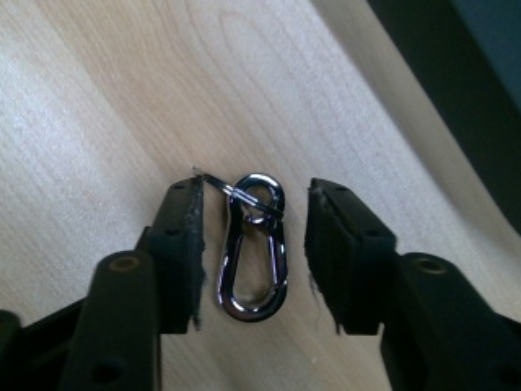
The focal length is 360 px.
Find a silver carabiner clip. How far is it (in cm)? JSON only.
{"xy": [267, 222], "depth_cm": 11.8}
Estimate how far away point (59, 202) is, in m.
0.114
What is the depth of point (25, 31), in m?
0.110
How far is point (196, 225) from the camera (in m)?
0.082
